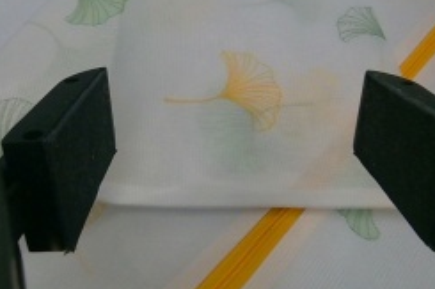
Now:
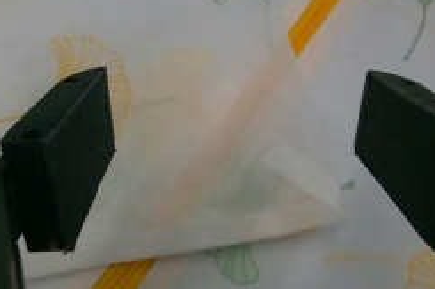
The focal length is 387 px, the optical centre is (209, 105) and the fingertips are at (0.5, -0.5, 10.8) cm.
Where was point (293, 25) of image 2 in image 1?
[403, 63]
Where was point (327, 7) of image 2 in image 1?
[430, 53]
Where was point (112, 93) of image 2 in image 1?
[266, 94]
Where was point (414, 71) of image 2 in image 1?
out of view
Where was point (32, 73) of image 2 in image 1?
[210, 73]
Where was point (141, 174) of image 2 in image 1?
[291, 152]
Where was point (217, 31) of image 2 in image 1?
[344, 60]
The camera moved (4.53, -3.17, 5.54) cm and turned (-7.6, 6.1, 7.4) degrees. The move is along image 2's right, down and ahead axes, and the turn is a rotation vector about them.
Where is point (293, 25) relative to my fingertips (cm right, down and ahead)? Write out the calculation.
In image 1: (403, 63)
Lens distortion: small
With the camera's turn undone = (403, 63) rotated by (7.6, -6.1, -7.4) degrees = (348, -9)
Parallax in x = 348 - 293 = 55 px
Pixels from centre = 348 - 209 = 139 px
Depth = (focal length · move right - pixels from centre · move ahead) / parallax = (387 · 4.53 - 139 · 5.54) / 55 = (1753.11 - 770.06) / 55 = 983.05 / 55 = 17.9 cm
Right of the camera = (x - centre x) · depth / focal length = (293 - 209) · 17.9 / 387 = 3.9 cm
Down from the camera = (y - centre y) · depth / focal length = (25 - 105) · 17.9 / 387 = -3.7 cm
From the fingertips = (right, down, depth) - fingertips = (3.9, -3.7, 17.9) - (0.5, -0.5, 10.8) = (3.4, -3.2, 7.1) cm
Would closing now pinch that exact spot? no
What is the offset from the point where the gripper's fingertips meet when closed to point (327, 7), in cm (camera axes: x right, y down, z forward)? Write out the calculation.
In image 1: (430, 53)
Lens distortion: small
With the camera's turn undone = (430, 53) rotated by (7.6, -6.1, -7.4) degrees = (373, -21)
Parallax in x = 373 - 327 = 46 px
Pixels from centre = 373 - 209 = 164 px
Depth = (focal length · move right - pixels from centre · move ahead) / parallax = (387 · 4.53 - 164 · 5.54) / 46 = (1753.11 - 908.56) / 46 = 844.55 / 46 = 18.4 cm
Right of the camera = (x - centre x) · depth / focal length = (327 - 209) · 18.4 / 387 = 5.6 cm
Down from the camera = (y - centre y) · depth / focal length = (7 - 105) · 18.4 / 387 = -4.7 cm
From the fingertips = (right, down, depth) - fingertips = (5.6, -4.7, 18.4) - (0.5, -0.5, 10.8) = (5.1, -4.2, 7.6) cm
Would closing now pinch that exact spot? no
